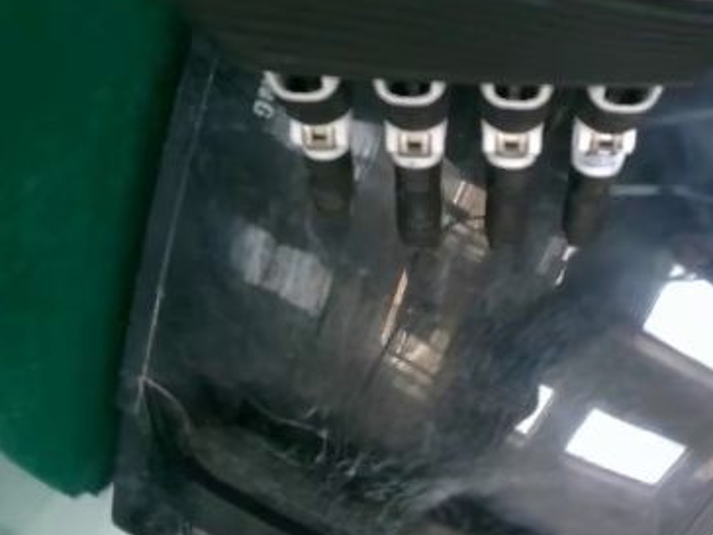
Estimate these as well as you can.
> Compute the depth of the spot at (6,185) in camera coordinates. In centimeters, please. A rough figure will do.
21 centimeters
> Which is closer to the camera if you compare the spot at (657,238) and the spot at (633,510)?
The spot at (657,238)
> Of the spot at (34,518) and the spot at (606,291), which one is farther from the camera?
The spot at (34,518)
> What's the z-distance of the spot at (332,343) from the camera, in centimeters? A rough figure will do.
28 centimeters
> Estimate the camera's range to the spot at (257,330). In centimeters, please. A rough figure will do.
29 centimeters
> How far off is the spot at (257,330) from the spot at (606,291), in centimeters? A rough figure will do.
13 centimeters
